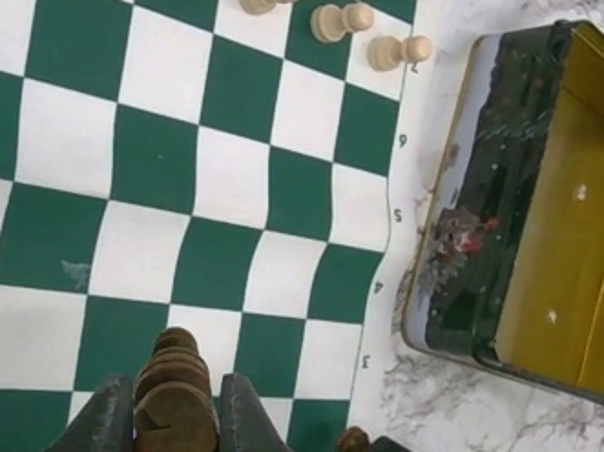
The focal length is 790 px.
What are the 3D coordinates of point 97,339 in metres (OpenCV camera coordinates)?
(-0.078, 0.043, 0.293)

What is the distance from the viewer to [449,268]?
39.4 centimetres

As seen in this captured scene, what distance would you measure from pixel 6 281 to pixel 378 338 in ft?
0.632

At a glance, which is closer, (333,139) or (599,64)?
(333,139)

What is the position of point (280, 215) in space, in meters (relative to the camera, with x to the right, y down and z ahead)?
(-0.011, -0.004, 0.348)

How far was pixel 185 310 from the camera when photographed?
1.044ft

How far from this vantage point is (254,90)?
336 mm

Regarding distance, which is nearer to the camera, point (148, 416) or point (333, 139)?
point (148, 416)

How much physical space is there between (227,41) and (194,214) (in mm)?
72

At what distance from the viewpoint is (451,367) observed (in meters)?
0.435

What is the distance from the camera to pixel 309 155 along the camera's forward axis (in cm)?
35.8

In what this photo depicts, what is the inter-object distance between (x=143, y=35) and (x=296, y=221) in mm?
105

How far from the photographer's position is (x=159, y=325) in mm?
311

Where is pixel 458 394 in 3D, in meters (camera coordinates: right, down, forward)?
(0.085, 0.094, 0.441)

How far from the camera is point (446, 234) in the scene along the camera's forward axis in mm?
405

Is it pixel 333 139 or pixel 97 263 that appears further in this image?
pixel 333 139

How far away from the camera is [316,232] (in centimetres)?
36.1

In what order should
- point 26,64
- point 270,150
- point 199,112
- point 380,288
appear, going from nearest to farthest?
point 26,64, point 199,112, point 270,150, point 380,288

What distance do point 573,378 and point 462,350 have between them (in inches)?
6.44

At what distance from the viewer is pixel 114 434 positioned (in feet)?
0.352

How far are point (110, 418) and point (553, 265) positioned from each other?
0.412 metres

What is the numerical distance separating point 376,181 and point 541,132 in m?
0.078

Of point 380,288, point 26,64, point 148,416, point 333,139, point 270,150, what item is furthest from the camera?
point 380,288
